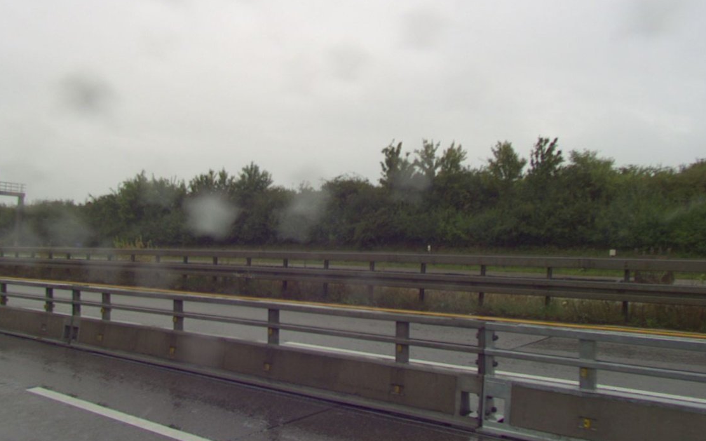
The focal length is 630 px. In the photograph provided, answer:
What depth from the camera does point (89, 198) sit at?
6668 cm

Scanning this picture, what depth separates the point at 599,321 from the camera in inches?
462

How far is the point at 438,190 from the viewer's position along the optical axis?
44.7 meters

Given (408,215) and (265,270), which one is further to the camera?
(408,215)

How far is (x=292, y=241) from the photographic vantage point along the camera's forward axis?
48356 millimetres

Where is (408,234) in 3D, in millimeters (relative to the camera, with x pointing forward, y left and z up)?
(42609, -3521, -939)

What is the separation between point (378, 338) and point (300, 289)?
20.5 feet

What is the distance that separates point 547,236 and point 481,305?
25.7 metres

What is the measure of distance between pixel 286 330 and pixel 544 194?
1275 inches

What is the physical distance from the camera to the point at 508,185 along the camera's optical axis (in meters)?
40.7

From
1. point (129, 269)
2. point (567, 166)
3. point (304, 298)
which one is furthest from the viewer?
point (567, 166)

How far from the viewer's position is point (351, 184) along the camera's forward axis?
49271 mm

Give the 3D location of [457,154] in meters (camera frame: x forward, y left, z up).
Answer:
(43.70, -6.86, 4.24)

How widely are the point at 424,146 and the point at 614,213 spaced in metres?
13.3

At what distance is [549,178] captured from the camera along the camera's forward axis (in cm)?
4064

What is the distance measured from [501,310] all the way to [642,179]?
30.5 m

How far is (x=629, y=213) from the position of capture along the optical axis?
35.7 m

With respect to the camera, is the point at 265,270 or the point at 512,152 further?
the point at 512,152

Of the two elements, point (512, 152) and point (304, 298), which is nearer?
point (304, 298)

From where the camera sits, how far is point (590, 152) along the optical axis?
39.3 m

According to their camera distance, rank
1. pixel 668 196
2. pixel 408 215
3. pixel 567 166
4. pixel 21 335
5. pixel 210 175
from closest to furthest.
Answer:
pixel 21 335, pixel 668 196, pixel 567 166, pixel 408 215, pixel 210 175

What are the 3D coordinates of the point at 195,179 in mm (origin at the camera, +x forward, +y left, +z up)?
(58305, 14853, 3775)

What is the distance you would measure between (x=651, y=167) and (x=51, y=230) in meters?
57.9
